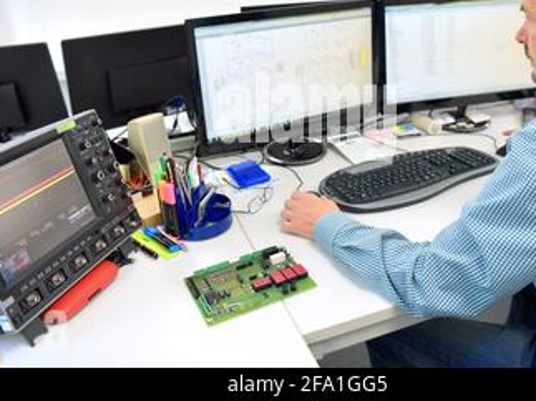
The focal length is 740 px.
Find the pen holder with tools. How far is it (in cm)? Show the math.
Position in the image: (203, 214)
Edges: (180, 217), (231, 209)
Apparent size = sqrt((231 - 180)^2 + (217 - 209)^2) = 52 px
True size: about 11.5 cm
Distance from the camera = focal length * true size / apparent size = 740 * 11.5 / 52 = 163.7 cm
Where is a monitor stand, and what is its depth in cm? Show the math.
Position in the image: (294, 153)
Edges: (264, 153), (324, 151)
Apparent size = sqrt((324 - 264)^2 + (153 - 151)^2) = 60 px
True size: about 16.7 cm
Distance from the camera = focal length * true size / apparent size = 740 * 16.7 / 60 = 206.0 cm
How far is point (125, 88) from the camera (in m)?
2.074
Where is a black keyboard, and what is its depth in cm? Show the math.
Position in the image: (404, 178)
Edges: (321, 193), (497, 159)
Apparent size = sqrt((497 - 321)^2 + (193 - 159)^2) = 179 px
True size: about 43.5 cm
Distance from the camera = focal length * true size / apparent size = 740 * 43.5 / 179 = 179.8 cm
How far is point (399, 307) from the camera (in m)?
1.387
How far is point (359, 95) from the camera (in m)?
2.077
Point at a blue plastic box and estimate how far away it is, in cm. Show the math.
Position in the image: (248, 174)
Edges: (226, 169), (271, 178)
Apparent size = sqrt((271 - 226)^2 + (178 - 169)^2) = 46 px
True size: about 11.8 cm
Distance from the camera = focal length * true size / apparent size = 740 * 11.8 / 46 = 189.8 cm
